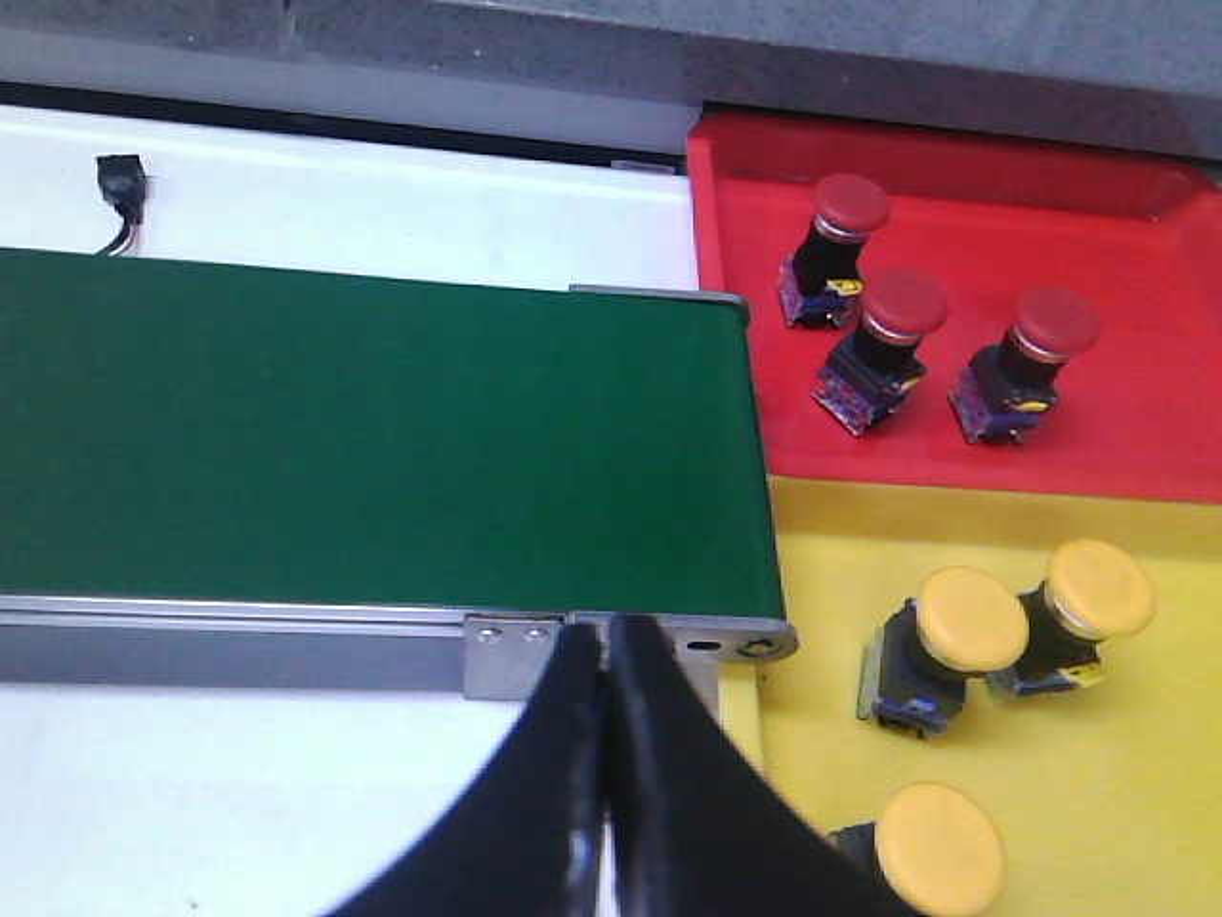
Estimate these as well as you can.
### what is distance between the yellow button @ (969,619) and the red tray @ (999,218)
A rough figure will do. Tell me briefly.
The 3D distance between the yellow button @ (969,619) and the red tray @ (999,218) comes to 34 centimetres.

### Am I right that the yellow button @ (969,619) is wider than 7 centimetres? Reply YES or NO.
NO.

